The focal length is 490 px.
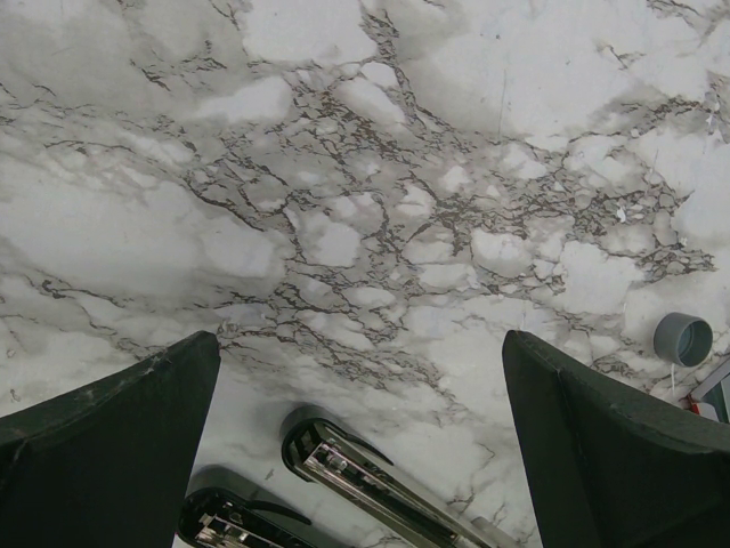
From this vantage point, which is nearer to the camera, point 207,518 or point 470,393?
point 207,518

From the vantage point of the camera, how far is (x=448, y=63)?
0.782ft

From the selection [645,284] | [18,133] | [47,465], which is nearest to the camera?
[47,465]

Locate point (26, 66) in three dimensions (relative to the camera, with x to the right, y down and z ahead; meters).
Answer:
(-0.127, -0.078, 0.190)

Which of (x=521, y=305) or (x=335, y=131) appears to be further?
(x=521, y=305)

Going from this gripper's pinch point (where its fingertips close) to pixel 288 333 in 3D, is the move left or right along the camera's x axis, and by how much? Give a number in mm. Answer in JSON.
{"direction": "left", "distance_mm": 36}

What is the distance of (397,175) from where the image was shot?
0.24 meters

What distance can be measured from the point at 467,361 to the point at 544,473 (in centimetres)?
15.4

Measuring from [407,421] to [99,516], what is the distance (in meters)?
0.19

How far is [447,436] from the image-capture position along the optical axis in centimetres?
27.0

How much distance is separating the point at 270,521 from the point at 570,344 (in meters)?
0.19

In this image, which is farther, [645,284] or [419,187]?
[645,284]

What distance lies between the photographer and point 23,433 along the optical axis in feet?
0.25

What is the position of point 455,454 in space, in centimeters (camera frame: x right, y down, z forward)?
(5.1, 10.2, 27.4)

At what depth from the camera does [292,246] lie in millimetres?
229

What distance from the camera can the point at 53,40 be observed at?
0.627 ft

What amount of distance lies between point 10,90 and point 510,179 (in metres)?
0.22

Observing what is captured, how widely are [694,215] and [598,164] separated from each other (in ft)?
0.28

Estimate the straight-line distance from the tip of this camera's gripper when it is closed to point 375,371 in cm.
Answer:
10.6

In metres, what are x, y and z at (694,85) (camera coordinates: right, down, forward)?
(0.197, -0.113, 0.286)

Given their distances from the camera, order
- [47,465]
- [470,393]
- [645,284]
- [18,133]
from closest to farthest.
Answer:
[47,465]
[18,133]
[470,393]
[645,284]

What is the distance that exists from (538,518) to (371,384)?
0.463 feet

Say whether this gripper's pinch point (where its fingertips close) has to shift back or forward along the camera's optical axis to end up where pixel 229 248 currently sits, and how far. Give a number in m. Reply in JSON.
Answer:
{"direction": "forward", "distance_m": 0.073}

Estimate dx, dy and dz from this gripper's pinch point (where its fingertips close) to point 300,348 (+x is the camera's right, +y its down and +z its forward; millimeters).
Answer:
(-30, 15, 89)

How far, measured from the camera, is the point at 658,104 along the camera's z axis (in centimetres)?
28.0

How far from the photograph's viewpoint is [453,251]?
0.25m

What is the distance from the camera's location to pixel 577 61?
0.852ft
